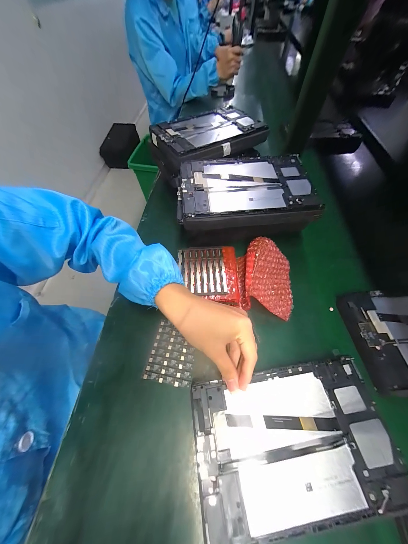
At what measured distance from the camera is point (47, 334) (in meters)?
0.303

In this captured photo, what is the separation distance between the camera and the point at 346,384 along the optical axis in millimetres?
262

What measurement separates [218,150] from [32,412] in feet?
1.819

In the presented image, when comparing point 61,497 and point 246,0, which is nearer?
point 61,497

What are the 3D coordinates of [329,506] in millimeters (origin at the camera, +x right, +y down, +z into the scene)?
(138, 258, 203)

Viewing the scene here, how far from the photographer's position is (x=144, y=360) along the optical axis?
30.2 centimetres

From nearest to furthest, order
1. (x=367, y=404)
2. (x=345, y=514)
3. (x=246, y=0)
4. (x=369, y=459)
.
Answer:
1. (x=345, y=514)
2. (x=369, y=459)
3. (x=367, y=404)
4. (x=246, y=0)

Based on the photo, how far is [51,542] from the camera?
208 mm

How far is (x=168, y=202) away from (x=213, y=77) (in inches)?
30.02

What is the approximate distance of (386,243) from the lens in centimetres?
107.7

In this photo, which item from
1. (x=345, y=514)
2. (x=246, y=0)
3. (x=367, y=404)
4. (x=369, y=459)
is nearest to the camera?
(x=345, y=514)

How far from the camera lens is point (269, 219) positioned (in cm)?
32.0

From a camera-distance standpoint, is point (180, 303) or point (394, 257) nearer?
point (180, 303)

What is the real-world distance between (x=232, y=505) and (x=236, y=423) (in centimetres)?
7.1

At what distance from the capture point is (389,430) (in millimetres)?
236

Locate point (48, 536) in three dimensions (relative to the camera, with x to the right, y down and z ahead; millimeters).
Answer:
(-177, 301, 210)

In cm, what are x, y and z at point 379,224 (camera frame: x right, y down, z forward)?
(100.8, -27.2, 106.3)

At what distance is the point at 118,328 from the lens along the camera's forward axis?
0.334 metres

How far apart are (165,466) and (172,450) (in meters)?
0.019

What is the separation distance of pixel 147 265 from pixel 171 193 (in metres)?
0.299

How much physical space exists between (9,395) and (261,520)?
12.85 inches

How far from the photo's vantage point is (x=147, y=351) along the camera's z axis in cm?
31.0

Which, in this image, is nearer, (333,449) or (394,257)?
(333,449)
